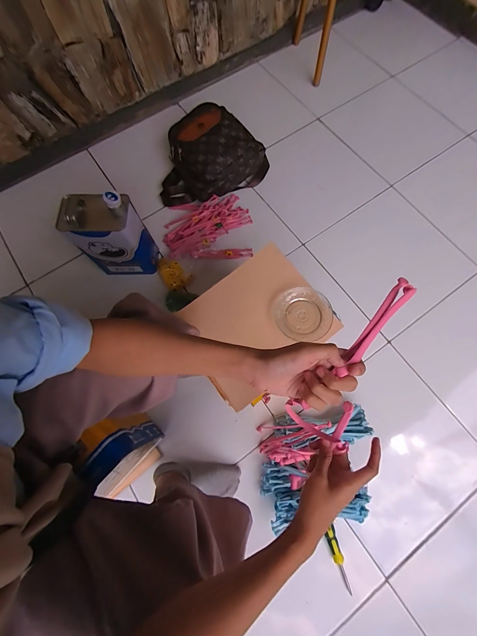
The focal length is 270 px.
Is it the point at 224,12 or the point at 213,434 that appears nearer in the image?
the point at 213,434

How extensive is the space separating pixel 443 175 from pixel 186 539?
4.133ft

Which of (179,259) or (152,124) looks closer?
(179,259)

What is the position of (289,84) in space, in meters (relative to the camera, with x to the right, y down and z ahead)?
(0.215, -0.982, 1.118)

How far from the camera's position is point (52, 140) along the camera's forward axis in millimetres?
890

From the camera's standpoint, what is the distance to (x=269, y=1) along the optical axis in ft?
3.060

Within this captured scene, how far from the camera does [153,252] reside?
0.836 metres

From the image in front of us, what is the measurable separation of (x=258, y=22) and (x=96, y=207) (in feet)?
3.163

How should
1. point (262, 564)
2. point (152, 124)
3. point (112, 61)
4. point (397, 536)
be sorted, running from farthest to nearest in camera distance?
point (152, 124), point (112, 61), point (397, 536), point (262, 564)

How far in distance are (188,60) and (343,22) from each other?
701 mm

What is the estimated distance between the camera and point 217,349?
0.305 metres

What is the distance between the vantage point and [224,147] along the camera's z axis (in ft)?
2.591

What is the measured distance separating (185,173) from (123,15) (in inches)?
16.74

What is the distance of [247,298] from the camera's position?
58.1 cm

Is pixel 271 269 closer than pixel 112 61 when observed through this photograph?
Yes

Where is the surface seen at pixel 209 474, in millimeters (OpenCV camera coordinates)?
(-70, 378, 670)

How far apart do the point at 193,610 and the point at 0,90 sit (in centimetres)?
119.8

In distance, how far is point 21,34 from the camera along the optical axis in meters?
0.681

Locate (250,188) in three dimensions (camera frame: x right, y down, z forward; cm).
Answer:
(4.1, -44.3, 92.1)

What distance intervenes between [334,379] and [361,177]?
0.873 metres

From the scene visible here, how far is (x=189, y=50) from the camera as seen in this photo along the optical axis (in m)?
0.925

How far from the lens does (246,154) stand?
81.4cm

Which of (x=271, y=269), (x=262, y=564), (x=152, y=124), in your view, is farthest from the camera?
(x=152, y=124)
